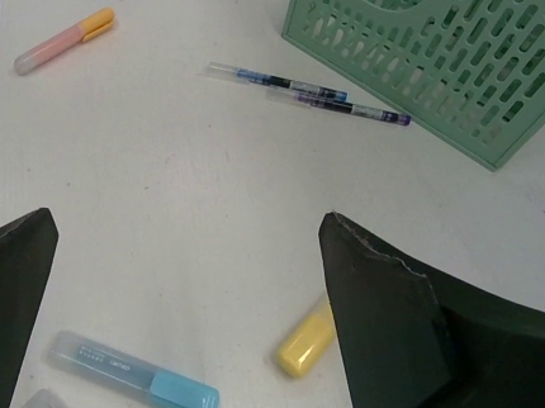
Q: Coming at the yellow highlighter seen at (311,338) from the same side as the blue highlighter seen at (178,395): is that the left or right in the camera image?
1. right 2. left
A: 2
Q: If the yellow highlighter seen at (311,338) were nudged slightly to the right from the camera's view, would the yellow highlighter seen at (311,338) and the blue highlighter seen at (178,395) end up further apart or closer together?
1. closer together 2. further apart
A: 2
